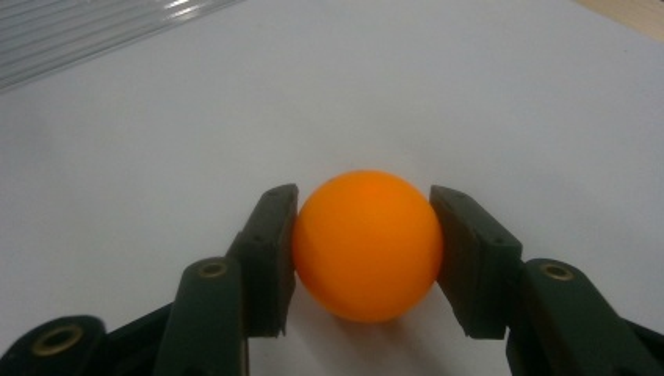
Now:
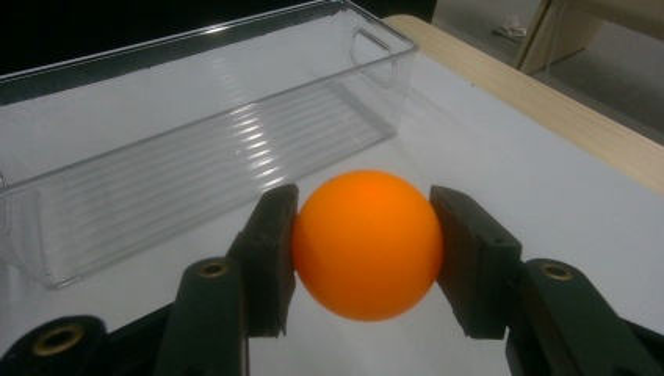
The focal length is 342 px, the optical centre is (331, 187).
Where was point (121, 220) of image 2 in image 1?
out of view
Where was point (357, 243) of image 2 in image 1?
moved
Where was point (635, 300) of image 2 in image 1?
[574, 126]
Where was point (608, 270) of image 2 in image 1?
[547, 99]
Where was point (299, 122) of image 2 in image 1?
out of view
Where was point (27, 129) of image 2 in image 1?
out of view
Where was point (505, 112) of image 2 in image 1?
out of view
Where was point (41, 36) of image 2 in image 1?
out of view
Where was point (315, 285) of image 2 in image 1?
on the gripper
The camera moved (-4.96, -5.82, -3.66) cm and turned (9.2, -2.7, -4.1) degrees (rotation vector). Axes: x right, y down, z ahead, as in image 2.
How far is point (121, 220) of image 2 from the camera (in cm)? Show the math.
Same point in image 1: out of view, so can't triangulate
Depth ≈ 21.5 cm
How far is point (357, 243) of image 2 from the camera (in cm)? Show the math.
Same point in image 1: it moved, so can't triangulate
Depth ≈ 6.7 cm
